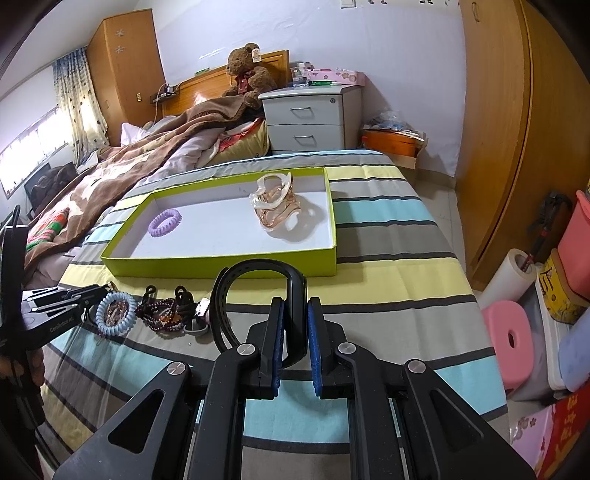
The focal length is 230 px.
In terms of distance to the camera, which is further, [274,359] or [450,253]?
[450,253]

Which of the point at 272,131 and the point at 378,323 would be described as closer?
the point at 378,323

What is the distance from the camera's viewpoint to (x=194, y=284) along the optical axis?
0.205 meters

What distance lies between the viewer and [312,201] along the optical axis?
11.01 inches

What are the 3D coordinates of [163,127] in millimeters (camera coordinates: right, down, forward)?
(-837, -770, 1132)

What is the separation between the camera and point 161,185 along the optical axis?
41.3cm

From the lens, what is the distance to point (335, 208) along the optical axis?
0.267 meters

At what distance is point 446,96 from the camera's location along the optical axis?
2.752 feet

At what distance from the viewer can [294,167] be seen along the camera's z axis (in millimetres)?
366

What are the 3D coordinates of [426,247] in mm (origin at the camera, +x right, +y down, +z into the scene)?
(133, 0, 200)

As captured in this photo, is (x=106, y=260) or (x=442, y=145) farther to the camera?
(x=442, y=145)

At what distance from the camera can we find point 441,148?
3.491ft

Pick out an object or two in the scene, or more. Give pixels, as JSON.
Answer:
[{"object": "dark beaded bracelet", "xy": [162, 312]}, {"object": "blue coil tie", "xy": [116, 309]}, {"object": "purple coil hair tie", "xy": [165, 222]}, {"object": "lime-green tray", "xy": [219, 264]}, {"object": "wooden wardrobe", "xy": [516, 148]}, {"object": "black wristband", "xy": [258, 273]}]

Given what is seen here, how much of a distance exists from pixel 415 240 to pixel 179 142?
2.966 feet

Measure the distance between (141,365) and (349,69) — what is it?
4.946 feet

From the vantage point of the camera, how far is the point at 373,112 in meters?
1.109

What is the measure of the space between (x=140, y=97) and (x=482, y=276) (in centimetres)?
278.6

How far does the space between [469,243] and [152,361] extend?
1.001 meters
